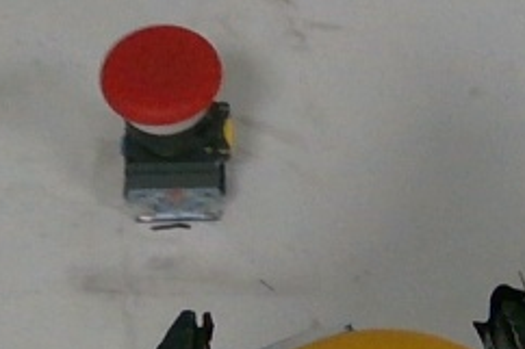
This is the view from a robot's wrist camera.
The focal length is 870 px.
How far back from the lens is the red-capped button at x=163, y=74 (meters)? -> Around 0.271m.
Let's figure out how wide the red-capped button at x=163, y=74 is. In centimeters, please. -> Roughly 3.8cm.
